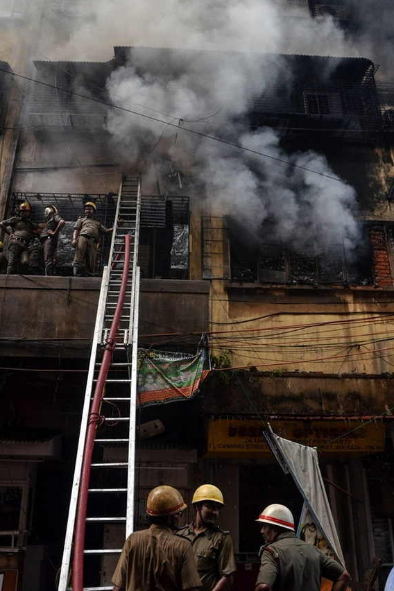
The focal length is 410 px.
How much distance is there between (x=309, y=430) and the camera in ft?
24.7

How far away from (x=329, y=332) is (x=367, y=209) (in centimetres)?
352

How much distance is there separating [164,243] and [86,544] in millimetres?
6575

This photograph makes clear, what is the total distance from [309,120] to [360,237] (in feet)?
10.5

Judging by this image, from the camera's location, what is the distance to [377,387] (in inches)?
307

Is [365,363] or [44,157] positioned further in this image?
[44,157]

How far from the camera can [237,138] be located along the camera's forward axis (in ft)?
34.5

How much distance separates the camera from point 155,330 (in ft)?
24.2

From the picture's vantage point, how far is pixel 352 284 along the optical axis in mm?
9302

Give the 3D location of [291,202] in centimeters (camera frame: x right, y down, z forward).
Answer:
(228, -224, 991)

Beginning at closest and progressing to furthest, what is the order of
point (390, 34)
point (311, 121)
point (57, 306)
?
point (57, 306)
point (311, 121)
point (390, 34)

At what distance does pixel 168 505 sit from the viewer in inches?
112

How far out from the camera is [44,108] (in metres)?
10.4

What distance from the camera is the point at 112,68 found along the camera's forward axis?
1083 centimetres

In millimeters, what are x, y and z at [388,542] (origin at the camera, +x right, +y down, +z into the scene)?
(3816, 4940, 8089)

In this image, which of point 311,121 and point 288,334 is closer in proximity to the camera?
point 288,334

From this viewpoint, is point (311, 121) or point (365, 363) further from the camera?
point (311, 121)

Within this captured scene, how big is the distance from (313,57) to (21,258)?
29.6ft

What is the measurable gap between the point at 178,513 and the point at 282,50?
536 inches

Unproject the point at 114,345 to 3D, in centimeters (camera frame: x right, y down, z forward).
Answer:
(-104, 63, 514)

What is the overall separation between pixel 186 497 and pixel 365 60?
11481 mm

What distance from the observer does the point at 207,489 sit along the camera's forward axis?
3.73 meters

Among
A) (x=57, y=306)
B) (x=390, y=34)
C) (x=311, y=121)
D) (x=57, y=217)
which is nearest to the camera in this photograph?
(x=57, y=306)
